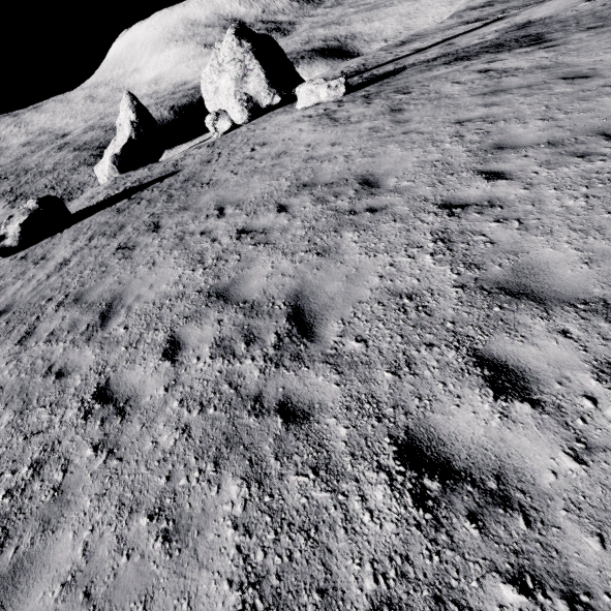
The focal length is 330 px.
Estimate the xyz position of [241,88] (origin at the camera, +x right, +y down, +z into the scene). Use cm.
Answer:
(-458, -1556, 2414)

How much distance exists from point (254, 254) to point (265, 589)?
489 cm

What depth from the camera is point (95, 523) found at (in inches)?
122

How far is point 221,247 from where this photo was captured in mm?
6885

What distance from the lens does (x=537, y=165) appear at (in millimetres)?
5319

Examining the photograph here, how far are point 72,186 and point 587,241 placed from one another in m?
90.2

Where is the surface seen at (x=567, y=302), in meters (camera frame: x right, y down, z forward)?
(2.61, -0.03, 3.25)

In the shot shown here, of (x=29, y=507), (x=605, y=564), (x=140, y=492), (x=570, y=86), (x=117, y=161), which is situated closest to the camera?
(x=605, y=564)

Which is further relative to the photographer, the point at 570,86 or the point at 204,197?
the point at 204,197

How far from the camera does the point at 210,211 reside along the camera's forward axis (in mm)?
9073

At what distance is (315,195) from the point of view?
24.3 ft

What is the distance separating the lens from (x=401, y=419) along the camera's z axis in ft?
9.57

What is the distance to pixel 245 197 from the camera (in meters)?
8.96

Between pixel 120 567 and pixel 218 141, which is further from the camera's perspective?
pixel 218 141

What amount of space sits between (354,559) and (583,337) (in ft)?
8.88

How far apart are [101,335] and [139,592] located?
4.24 m

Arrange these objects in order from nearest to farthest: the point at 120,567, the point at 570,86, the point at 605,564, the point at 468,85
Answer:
the point at 605,564 < the point at 120,567 < the point at 570,86 < the point at 468,85

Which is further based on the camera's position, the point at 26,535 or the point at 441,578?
the point at 26,535

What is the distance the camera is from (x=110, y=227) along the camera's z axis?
36.7 feet

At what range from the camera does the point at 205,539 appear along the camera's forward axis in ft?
8.83

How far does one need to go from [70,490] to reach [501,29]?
25.4m

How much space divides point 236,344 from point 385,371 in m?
2.03

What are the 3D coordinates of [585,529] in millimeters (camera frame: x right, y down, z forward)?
(1748, 1400, 2001)
